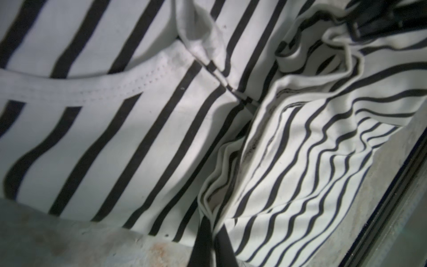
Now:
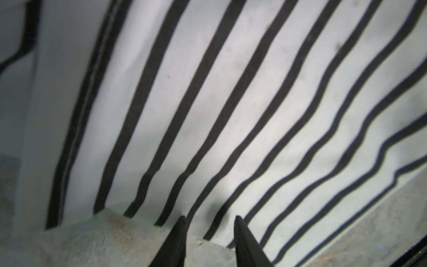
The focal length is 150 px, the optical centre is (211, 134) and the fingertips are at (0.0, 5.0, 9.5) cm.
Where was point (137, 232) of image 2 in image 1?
[173, 259]
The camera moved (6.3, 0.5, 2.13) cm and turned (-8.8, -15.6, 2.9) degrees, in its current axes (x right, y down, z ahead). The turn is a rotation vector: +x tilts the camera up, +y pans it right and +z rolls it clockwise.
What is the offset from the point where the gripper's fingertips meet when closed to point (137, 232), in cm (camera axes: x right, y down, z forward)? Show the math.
Match in image 1: (173, 259)
Lens distortion: small
Without the rotation = (173, 259) rotated by (8.8, 15.6, -2.9) degrees = (221, 222)
Parallax in x = 221 - 137 = 84 px
Pixels from centre = 221 - 211 = 10 px
Depth = (focal length * move right - pixels from centre * move ahead) / parallax = (150 * 6.3 - 10 * 2.13) / 84 = (945 - 21.3) / 84 = 923.7 / 84 = 11.0 cm
Right of the camera: about -5.5 cm
Down from the camera: about 6.7 cm
Offset = (right, down, depth) - fingertips = (-5.5, 6.7, 11.0) - (0.0, 5.0, 9.5) = (-5.5, 1.7, 1.5) cm
Between the fingers? no
